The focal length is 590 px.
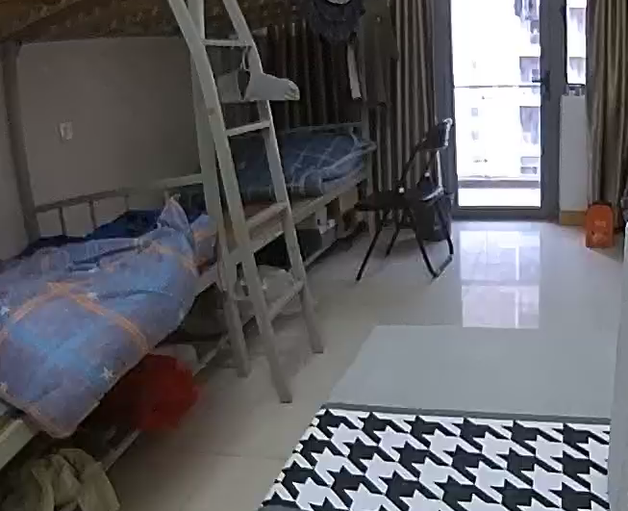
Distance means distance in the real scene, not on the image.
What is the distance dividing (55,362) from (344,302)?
1.769m

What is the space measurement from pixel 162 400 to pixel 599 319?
171.5 cm

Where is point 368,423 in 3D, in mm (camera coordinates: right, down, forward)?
(39, 123, 422)

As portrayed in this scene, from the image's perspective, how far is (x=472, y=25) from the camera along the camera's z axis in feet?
12.122

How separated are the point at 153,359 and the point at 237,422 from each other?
34.6 cm

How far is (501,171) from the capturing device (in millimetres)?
3897

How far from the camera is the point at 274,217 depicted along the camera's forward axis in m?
2.204

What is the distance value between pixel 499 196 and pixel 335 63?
1453 mm

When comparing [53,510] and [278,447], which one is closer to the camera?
[53,510]

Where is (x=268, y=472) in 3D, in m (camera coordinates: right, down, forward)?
(-0.146, 0.598, 1.602)

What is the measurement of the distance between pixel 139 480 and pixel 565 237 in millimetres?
2800

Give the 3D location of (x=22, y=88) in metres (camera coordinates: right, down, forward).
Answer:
(-1.319, -0.784, 2.331)

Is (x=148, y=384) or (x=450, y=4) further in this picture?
(x=450, y=4)

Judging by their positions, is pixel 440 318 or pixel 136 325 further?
pixel 440 318

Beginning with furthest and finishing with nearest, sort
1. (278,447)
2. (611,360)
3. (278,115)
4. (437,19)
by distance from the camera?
(278,115) → (437,19) → (278,447) → (611,360)

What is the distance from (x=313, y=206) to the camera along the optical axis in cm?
293.8

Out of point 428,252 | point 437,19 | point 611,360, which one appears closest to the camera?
point 611,360

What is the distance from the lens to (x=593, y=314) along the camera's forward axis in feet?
7.456

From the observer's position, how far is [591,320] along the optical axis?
222.8cm

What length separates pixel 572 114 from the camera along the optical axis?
3.561 metres

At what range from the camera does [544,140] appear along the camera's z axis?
368.2 centimetres

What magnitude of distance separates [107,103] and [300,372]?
69.42 inches

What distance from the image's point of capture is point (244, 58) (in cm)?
203.6
